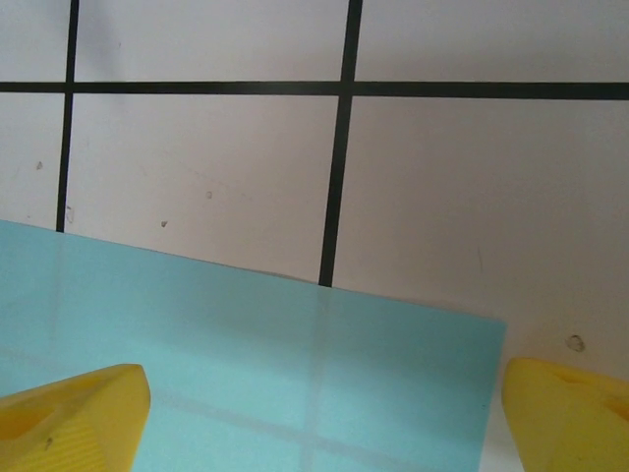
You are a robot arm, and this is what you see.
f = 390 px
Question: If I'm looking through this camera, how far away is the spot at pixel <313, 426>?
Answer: 11.1 cm

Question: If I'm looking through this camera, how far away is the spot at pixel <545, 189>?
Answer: 9.2 cm

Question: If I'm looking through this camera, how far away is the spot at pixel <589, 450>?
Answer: 6.5 cm

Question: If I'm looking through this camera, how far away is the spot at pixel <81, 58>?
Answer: 13.2 cm

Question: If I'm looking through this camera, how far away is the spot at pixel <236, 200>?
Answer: 11.6 cm

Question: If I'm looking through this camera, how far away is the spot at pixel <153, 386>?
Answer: 12.7 cm

